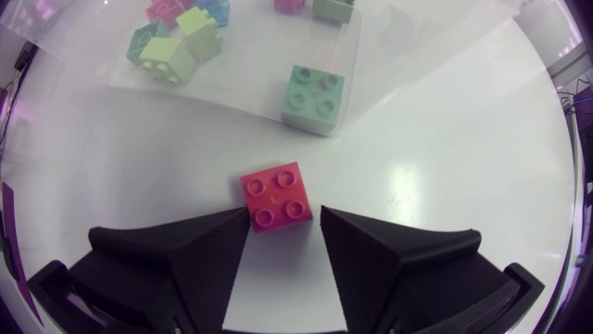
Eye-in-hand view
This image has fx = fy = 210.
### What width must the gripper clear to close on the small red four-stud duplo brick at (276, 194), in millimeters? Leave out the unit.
33

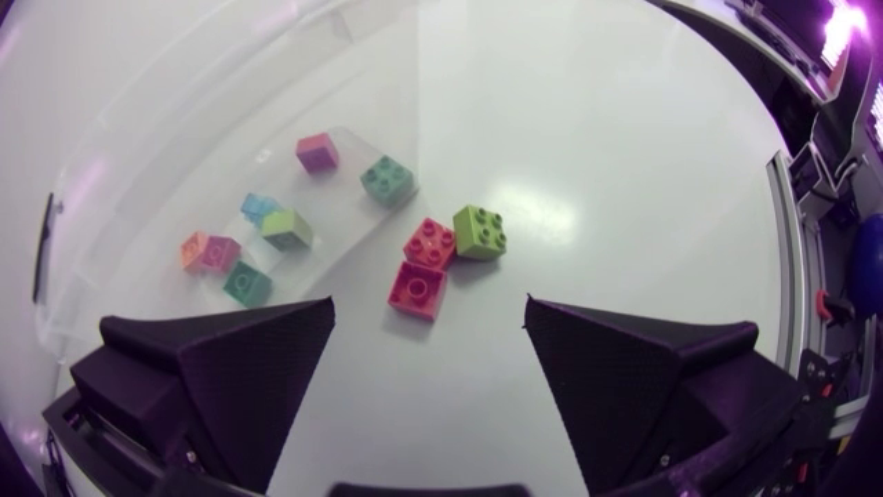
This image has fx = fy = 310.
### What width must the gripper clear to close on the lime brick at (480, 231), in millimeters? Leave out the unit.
35

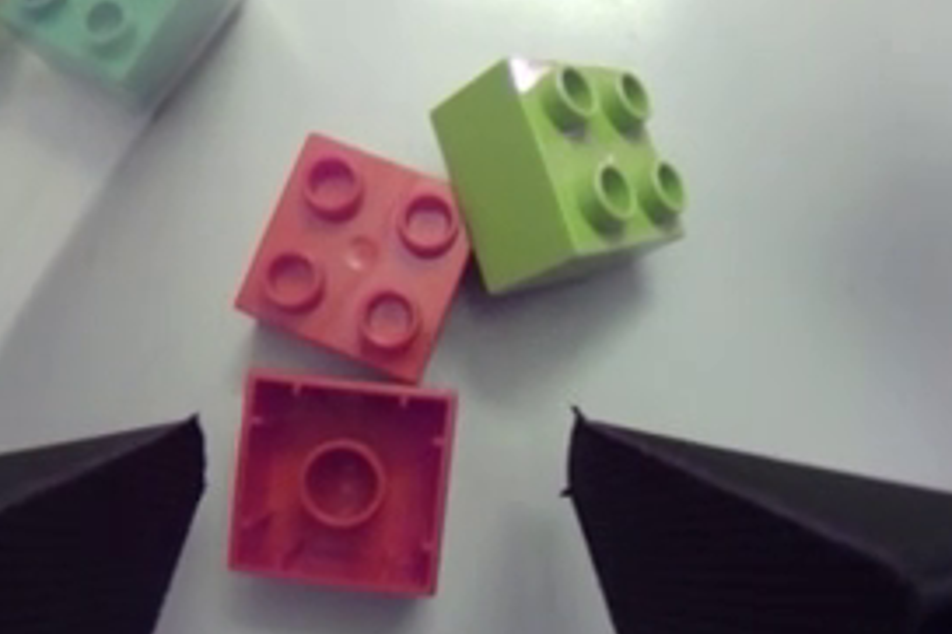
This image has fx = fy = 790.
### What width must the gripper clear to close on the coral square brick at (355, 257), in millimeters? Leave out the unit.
32

